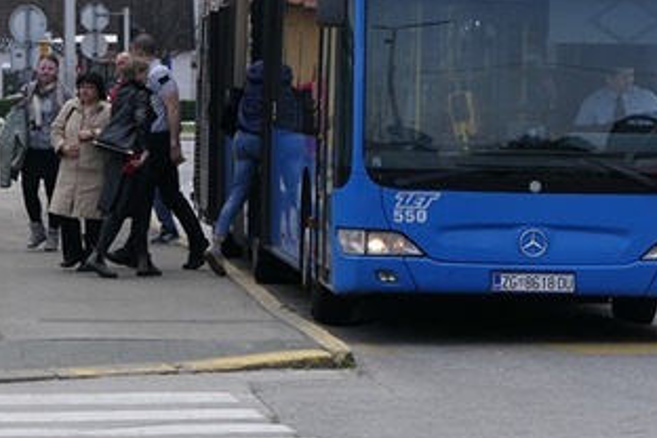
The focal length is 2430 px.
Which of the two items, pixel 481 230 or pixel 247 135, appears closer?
pixel 481 230

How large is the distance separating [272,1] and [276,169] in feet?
4.40

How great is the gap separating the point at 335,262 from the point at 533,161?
1418 mm

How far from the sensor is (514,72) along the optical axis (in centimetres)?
1550

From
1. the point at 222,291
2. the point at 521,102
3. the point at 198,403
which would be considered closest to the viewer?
the point at 198,403

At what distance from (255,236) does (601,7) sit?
5.44 meters

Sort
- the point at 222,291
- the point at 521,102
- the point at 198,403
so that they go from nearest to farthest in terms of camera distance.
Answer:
the point at 198,403 → the point at 521,102 → the point at 222,291

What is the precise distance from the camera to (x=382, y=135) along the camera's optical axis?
1551cm

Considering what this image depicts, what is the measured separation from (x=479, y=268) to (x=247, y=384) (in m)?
2.16

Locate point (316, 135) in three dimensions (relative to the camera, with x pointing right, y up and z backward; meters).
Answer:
(-0.08, 0.57, -16.65)

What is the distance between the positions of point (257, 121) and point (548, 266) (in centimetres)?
472

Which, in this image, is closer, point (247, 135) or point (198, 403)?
point (198, 403)

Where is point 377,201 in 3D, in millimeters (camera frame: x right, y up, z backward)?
(313, 114, -15473)

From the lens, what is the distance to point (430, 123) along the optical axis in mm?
15500

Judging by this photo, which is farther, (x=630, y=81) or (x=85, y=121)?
(x=85, y=121)

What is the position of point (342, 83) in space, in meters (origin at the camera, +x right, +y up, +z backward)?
(0.09, 0.87, -15.62)

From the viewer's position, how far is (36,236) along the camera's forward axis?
22.4m

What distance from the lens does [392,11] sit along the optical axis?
15.6 metres

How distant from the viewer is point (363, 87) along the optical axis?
15477 mm

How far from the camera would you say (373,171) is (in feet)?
50.8

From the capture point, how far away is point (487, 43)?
1556 centimetres

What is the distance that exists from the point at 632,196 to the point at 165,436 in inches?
187

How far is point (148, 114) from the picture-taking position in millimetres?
19367
